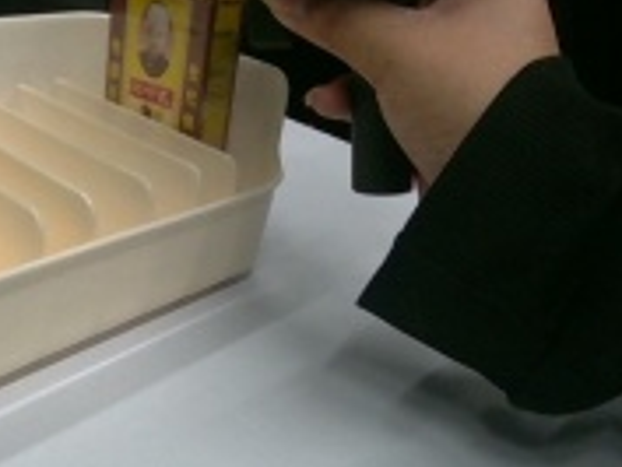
Operator: From this vantage point, how far off is the spot at pixel (x=592, y=384)?
Robot: 253mm.
Operator: Roughly how far is the spot at pixel (x=465, y=272) from the spot at pixel (x=314, y=173) in the actual scene?
Robot: 259mm.
Operator: Straight-line distance, the spot at pixel (x=592, y=384) to the spot at pixel (x=72, y=244)?
Robot: 183mm.
Operator: Can you tell how far the spot at pixel (x=72, y=244) is from the camera?
Robot: 270mm.
